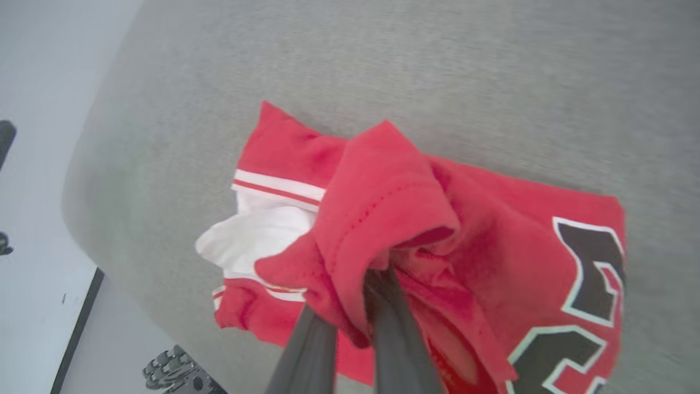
Q: Estimate the camera's range to the spot at (611, 189).
A: approx. 0.145 m
Q: The spot at (528, 153) — depth?
A: approx. 0.163 m
Q: Farther one, the spot at (598, 197) or the spot at (380, 79)?
A: the spot at (380, 79)
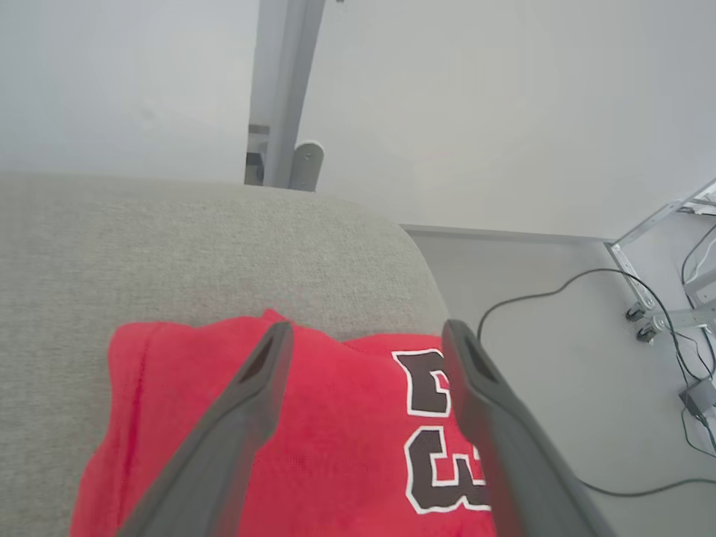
Q: Estimate the camera's range to the spot at (321, 283).
A: approx. 0.307 m
Q: The spot at (436, 101) — depth?
A: approx. 0.606 m
Q: Farther one, the spot at (229, 26) or the spot at (478, 377)?
A: the spot at (229, 26)
